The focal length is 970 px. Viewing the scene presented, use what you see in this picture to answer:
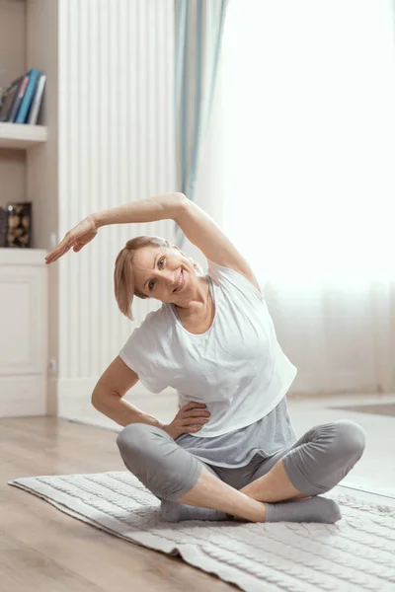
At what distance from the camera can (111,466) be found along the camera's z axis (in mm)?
2865

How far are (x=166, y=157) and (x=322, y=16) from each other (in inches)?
54.7

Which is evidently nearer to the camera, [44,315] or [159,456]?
[159,456]

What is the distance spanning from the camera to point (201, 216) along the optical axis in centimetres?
209

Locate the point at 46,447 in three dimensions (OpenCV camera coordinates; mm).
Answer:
(-508, 512, 3281)

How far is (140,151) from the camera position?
4410mm

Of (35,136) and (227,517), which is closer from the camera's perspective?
(227,517)

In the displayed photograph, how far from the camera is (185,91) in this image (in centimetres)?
455

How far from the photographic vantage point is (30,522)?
2.10 m

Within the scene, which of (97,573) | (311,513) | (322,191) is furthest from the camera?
(322,191)

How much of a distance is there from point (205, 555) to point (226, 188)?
329cm

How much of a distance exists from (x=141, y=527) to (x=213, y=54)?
9.81 ft

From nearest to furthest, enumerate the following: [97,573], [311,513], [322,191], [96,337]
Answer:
[97,573] → [311,513] → [96,337] → [322,191]

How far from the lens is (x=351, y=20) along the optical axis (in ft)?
17.4

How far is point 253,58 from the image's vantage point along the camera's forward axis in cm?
496

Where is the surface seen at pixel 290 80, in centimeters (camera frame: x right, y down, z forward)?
(49, -113, 509)

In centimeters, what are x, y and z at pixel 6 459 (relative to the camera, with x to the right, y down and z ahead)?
(-60, 51, 303)

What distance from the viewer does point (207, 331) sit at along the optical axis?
2.04 meters

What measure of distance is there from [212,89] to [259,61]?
61cm

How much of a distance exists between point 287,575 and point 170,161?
310 cm

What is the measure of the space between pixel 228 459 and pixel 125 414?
0.25 m

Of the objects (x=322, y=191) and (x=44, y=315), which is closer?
(x=44, y=315)

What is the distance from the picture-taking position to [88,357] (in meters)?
4.28
